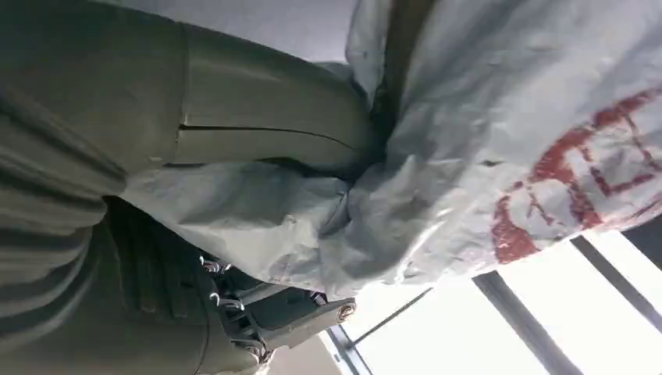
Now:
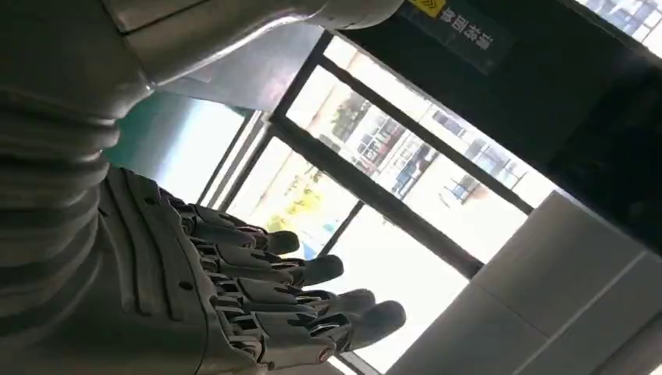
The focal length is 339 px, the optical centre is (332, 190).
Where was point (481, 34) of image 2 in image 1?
out of view
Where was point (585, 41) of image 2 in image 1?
out of view
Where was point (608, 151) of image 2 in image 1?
out of view
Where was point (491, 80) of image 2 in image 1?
out of view
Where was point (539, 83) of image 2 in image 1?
out of view
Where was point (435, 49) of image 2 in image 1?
out of view
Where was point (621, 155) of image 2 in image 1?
out of view
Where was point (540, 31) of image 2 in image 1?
out of view
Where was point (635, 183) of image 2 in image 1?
out of view
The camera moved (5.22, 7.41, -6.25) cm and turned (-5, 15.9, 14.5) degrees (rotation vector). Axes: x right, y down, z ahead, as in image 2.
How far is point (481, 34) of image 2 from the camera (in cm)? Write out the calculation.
In image 1: out of view, so can't triangulate
Depth by eye ≈ 34.5 cm
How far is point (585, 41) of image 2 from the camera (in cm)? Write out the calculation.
In image 1: out of view, so can't triangulate
Depth by eye ≈ 32.3 cm
